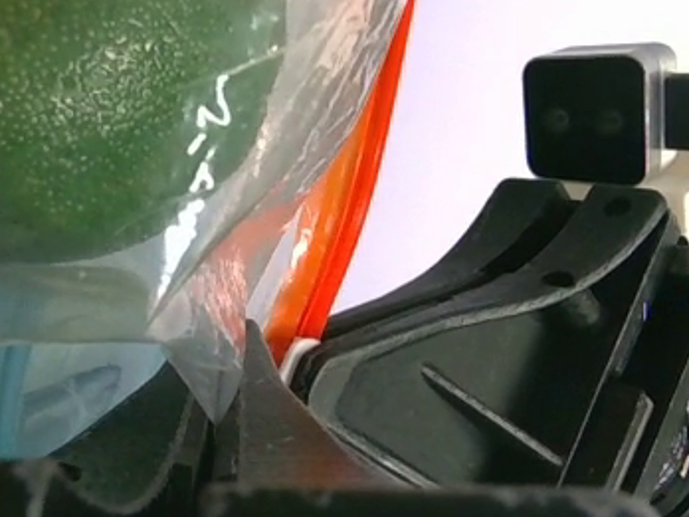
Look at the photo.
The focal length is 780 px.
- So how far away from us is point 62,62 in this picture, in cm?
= 8.4
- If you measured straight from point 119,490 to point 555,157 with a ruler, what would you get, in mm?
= 222
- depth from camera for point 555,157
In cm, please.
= 26.5
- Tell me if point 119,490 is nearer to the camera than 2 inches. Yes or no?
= no
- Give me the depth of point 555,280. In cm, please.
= 19.8
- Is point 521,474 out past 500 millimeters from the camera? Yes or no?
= no
